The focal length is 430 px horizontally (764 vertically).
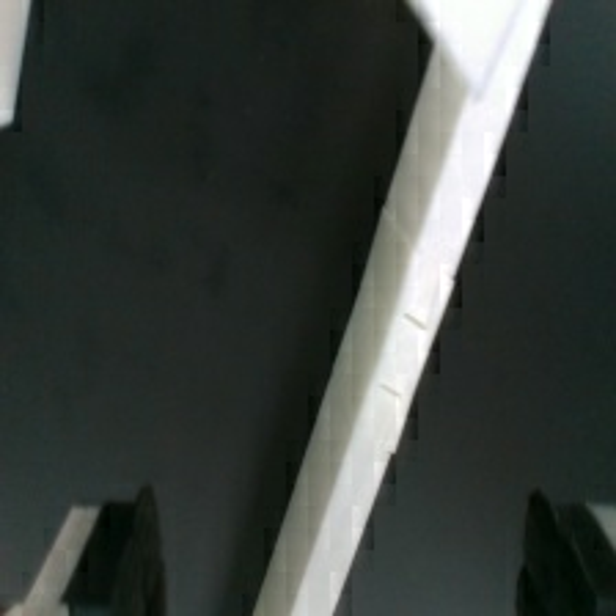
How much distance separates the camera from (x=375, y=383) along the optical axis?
181 mm

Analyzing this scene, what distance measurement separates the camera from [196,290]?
18.4 cm

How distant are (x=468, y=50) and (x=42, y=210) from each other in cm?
15.1

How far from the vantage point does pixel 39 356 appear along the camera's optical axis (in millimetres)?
174

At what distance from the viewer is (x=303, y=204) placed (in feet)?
0.610

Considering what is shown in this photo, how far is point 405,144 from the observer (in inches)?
7.48

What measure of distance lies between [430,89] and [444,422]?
0.347ft

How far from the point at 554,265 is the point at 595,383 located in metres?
0.064

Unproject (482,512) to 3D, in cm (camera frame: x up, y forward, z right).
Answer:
(-7.1, 26.2, 10.2)

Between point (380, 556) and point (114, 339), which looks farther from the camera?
point (380, 556)

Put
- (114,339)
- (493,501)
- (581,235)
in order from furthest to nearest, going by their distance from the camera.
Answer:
(493,501), (581,235), (114,339)

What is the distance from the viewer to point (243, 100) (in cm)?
16.9

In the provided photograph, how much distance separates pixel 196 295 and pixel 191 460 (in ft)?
0.158

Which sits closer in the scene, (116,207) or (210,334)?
(116,207)

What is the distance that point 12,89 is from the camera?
0.485 ft

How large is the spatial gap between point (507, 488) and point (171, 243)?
208 millimetres

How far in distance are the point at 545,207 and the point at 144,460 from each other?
8.08 inches

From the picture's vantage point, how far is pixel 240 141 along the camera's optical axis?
0.568 feet

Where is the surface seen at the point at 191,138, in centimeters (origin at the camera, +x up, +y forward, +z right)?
(3.6, 16.8, -4.7)

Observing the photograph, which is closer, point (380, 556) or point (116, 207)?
point (116, 207)

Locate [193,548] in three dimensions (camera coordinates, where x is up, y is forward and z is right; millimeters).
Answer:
(-69, 217, -59)

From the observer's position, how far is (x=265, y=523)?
0.734 ft

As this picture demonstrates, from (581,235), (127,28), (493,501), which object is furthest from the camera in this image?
(493,501)
